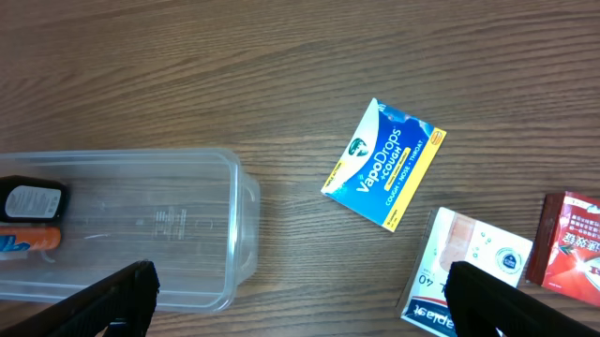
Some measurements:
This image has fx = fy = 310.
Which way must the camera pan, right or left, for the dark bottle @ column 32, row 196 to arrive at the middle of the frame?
left
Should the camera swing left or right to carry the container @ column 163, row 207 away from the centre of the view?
right
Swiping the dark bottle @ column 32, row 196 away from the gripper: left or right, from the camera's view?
left
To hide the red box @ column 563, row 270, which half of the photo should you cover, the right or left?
right
